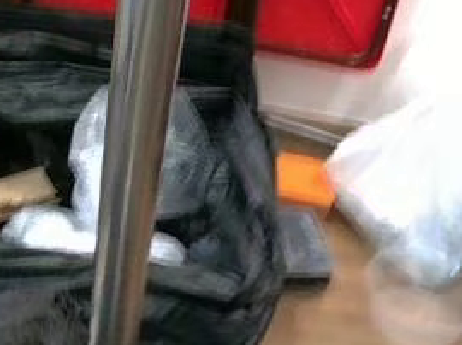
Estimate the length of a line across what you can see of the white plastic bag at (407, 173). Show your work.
Real size ≈ 23.3 cm
Edges: (382, 257), (430, 103)
Size in pixels = sqrt((430 - 382)^2 + (257 - 103)^2) = 161 px
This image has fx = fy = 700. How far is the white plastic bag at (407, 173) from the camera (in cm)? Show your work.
Depth = focal length * real size / size in pixels = 700 * 23.3 / 161 = 101.3 cm
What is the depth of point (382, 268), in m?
1.014
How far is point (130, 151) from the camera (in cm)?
16.0
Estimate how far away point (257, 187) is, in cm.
71.2
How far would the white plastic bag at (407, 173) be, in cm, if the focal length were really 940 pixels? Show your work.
Depth = focal length * real size / size in pixels = 940 * 23.3 / 161 = 136.0 cm
